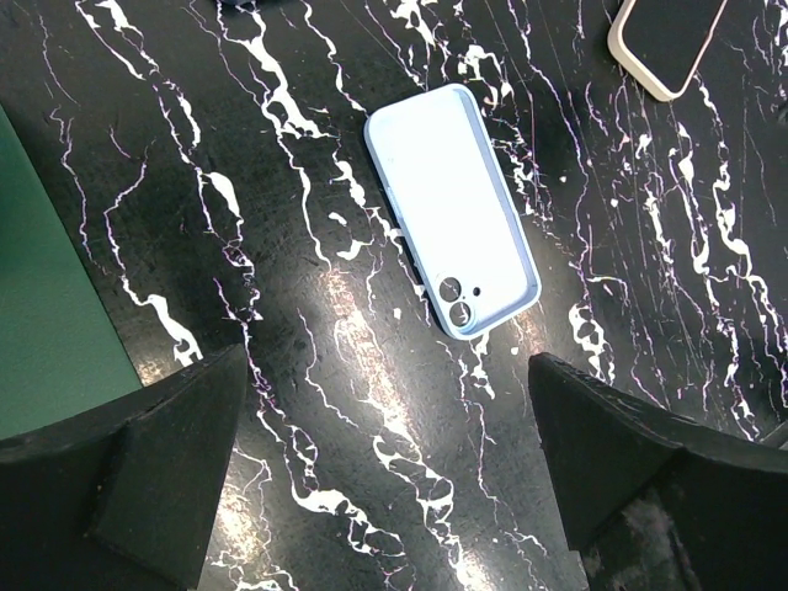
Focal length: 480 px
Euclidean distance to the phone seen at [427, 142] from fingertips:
19.1 cm
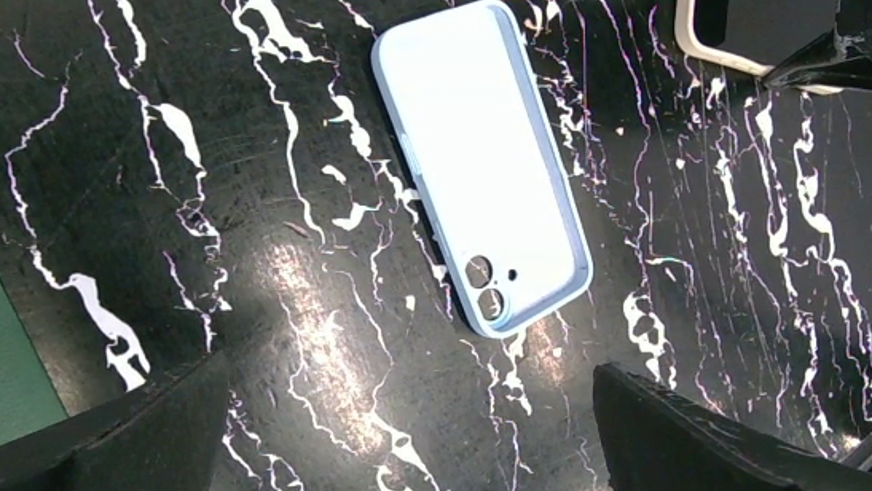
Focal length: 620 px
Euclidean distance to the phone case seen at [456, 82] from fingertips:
18.6 cm
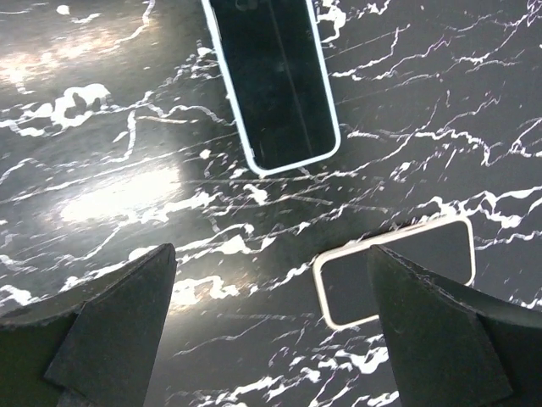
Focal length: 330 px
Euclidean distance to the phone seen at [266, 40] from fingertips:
17.1 cm
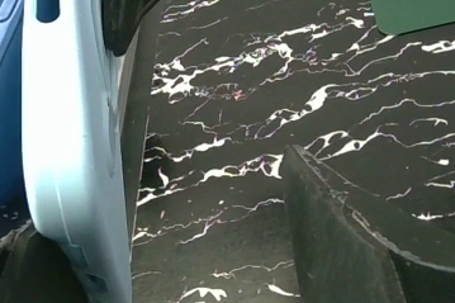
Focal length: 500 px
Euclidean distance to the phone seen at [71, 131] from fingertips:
6.9 cm
